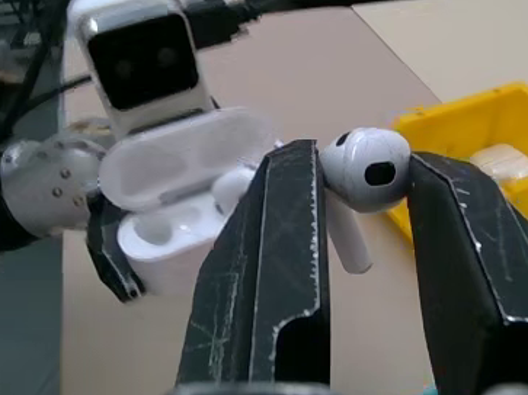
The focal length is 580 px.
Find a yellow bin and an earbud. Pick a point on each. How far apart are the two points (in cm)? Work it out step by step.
Yellow bin: pixel (515, 115), depth ~ 52.5 cm
Earbud: pixel (367, 161), depth ~ 9.7 cm
Offset in the image plane ~ 16.9 cm
Depth offset = 52.5 - 9.7 = 42.8 cm
Distance = sqrt(offset in the image plane**2 + depth offset**2) = sqrt(16.9**2 + 42.8**2) = 46.0 cm
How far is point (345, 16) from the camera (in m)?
0.816
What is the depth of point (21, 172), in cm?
31.1
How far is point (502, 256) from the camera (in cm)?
6.6
